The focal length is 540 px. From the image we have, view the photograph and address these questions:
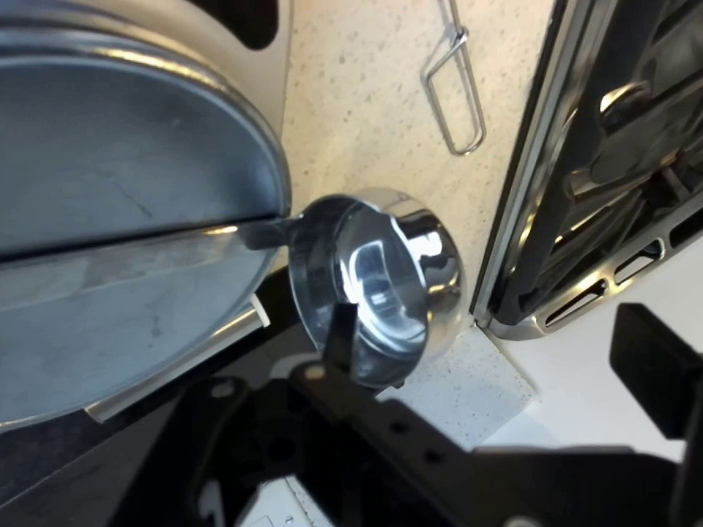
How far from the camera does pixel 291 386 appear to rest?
0.115m

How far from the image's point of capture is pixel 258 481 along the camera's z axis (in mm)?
116

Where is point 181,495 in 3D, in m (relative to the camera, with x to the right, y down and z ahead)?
(-0.026, 0.036, 0.085)

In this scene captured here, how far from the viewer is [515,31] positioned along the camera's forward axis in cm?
25.6

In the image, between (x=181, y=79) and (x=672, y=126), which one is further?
(x=672, y=126)

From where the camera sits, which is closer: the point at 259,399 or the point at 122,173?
the point at 259,399

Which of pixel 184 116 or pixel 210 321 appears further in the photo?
pixel 210 321

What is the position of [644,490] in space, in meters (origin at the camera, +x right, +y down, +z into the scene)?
(0.047, 0.036, 0.083)

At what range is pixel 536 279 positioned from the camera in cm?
44.0

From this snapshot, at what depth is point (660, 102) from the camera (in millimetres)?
322

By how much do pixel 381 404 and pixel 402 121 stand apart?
7.24 inches

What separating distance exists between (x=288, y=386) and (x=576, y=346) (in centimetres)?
55.0

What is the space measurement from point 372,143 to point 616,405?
0.461 meters

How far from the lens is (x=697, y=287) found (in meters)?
0.615

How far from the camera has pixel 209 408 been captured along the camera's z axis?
0.105 metres

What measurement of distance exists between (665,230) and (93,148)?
61.8cm

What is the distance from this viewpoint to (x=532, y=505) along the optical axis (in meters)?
0.072
